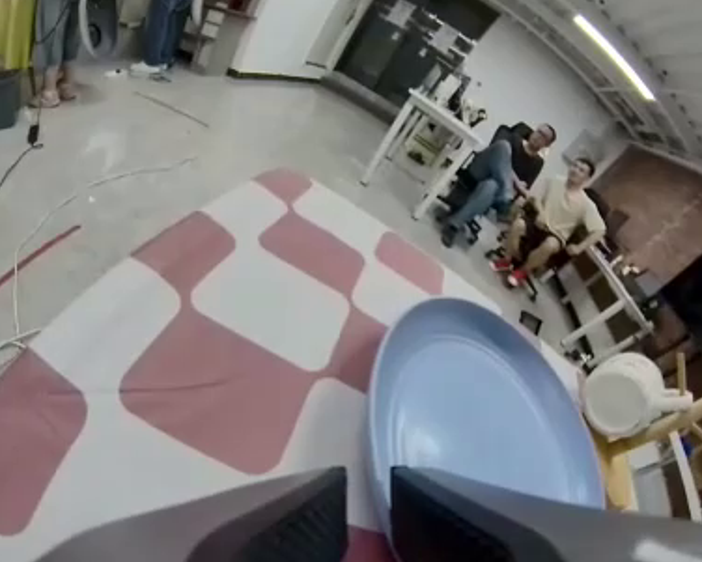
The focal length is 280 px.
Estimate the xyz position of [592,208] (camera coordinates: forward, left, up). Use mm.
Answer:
(1835, -1915, 680)

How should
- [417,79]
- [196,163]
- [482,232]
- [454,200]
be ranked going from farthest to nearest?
1. [417,79]
2. [482,232]
3. [454,200]
4. [196,163]

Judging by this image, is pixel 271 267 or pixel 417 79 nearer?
pixel 271 267

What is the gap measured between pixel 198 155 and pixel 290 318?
1678mm

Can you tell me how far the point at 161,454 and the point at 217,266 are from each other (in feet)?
0.378

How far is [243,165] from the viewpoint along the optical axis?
158.4cm

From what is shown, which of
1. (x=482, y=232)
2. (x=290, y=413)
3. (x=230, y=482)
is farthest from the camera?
(x=482, y=232)

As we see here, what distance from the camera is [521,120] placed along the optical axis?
4.019 metres

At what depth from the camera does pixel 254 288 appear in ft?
0.583

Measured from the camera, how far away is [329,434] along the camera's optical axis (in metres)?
0.134

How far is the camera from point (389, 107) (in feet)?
15.200

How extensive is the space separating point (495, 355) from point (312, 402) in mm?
182

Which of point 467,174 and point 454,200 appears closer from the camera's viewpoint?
point 467,174

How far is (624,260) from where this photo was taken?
2.521 meters

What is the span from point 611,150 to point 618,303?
374.2cm

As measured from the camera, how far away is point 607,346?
223.0 cm

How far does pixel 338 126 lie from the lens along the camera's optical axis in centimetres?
305.7

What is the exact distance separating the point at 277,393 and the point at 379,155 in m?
2.083

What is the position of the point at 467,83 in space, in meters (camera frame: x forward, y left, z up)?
(2.483, -1.099, 2.031)

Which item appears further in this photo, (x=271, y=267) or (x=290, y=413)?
(x=271, y=267)

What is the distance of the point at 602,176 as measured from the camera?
3.783 m

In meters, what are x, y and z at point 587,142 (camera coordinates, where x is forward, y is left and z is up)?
(3.749, -3.869, 2.551)

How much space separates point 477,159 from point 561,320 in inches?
77.73
